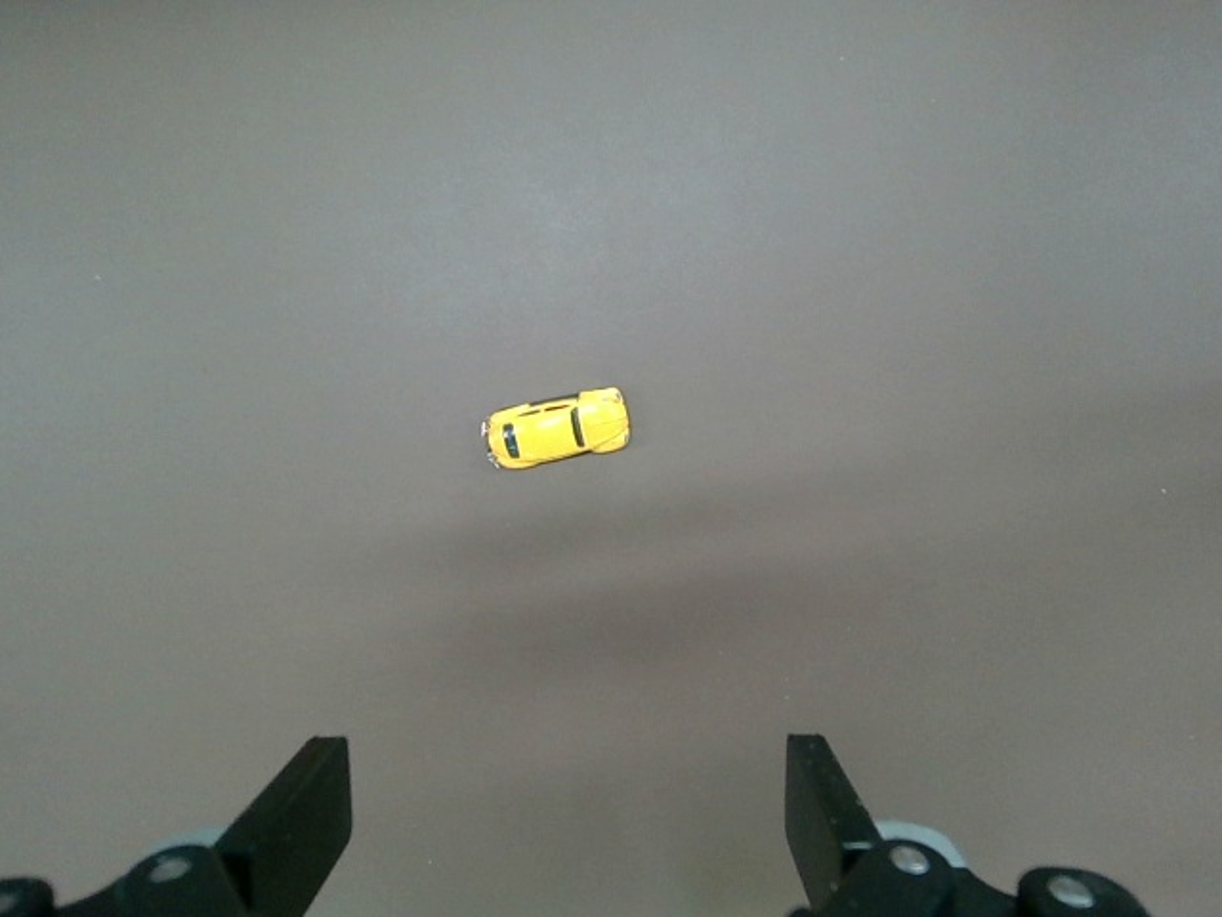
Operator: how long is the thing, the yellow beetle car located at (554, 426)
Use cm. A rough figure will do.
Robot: 11 cm
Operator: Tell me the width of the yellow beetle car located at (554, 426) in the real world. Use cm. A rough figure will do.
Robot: 5 cm
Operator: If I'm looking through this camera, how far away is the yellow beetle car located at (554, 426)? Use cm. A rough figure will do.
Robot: 54 cm
